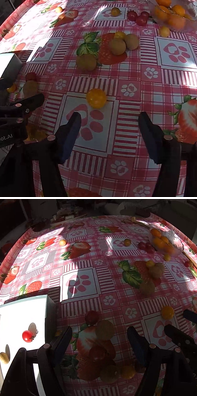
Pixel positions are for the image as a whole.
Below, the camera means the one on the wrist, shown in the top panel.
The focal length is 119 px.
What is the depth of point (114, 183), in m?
0.094
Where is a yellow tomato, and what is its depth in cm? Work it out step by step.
Location: (96, 97)
Edges: (86, 98), (106, 98)
Span in pixels = 106 - 86 = 20 px
True span ≈ 2.3 cm
Depth = focal length · true span / span in pixels = 119 · 2.3 / 20 = 13.7 cm
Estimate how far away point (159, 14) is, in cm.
16.8
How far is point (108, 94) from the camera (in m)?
0.146
